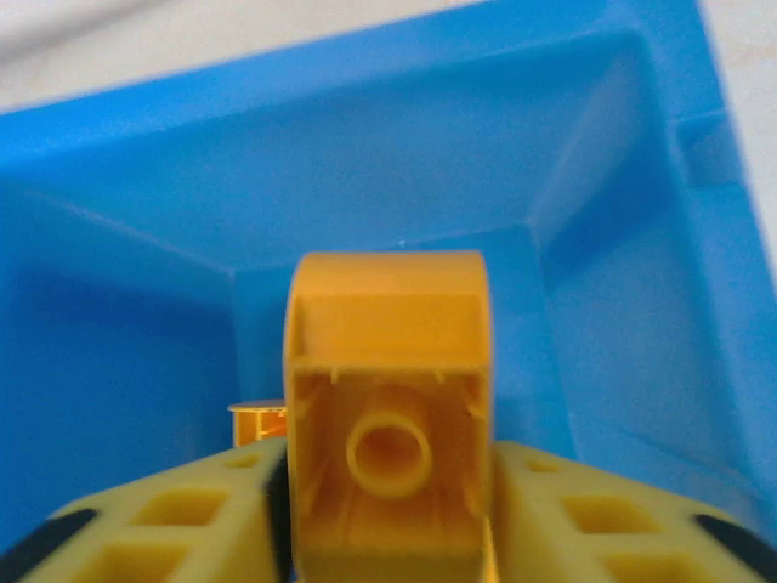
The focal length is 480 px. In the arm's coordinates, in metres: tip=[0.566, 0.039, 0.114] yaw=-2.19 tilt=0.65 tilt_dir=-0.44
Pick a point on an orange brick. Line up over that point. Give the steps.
Orange brick: at (389, 366)
Where the gripper would land: (393, 462)
Gap right in the image ≈ 0.002 m
Gap up in the image ≈ 0.019 m
Image right, in the arm's axes = (cos(yaw), sin(yaw)) = (cos(-2.19), sin(-2.19)) = (-0.580, -0.814)
Image up, in the arm's axes = (-sin(yaw), cos(yaw)) = (0.814, -0.580)
Move = gap right × image right + gap up × image up = 0.002 × (-0.580, -0.814) + 0.019 × (0.814, -0.580) = (0.014, -0.013) m
Target = tip + move = (0.566, 0.039) + (0.014, -0.013) = (0.580, 0.026) m
Distance to move = √(0.014² + (-0.013)²) = 0.019 m
Lined up to begin with (within 0.02 m)? 0.019 < 0.02, so yes
